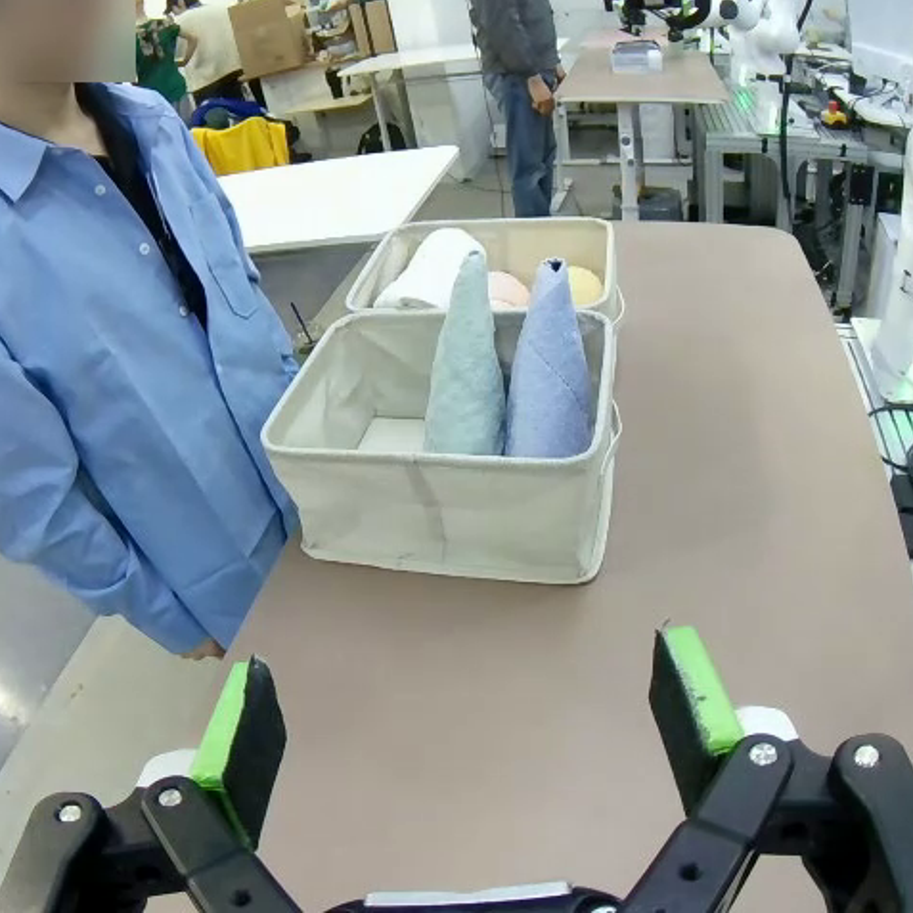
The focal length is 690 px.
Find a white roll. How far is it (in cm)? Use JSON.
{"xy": [429, 272], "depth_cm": 76.4}
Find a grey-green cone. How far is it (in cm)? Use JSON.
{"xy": [466, 362], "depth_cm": 61.7}
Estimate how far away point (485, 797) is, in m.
0.445
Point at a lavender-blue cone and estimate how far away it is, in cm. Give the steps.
Location: (550, 370)
Edges: (516, 356), (586, 361)
Span in pixels = sqrt((586 - 516)**2 + (361 - 356)**2) = 70 px
Actual span ~ 6.2 cm
Depth = focal length * actual span / span in pixels = 690 * 6.2 / 70 = 61.1 cm
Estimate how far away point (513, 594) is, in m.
0.574
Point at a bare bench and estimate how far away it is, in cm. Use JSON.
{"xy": [737, 471], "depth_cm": 62.5}
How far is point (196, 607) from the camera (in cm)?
64.5
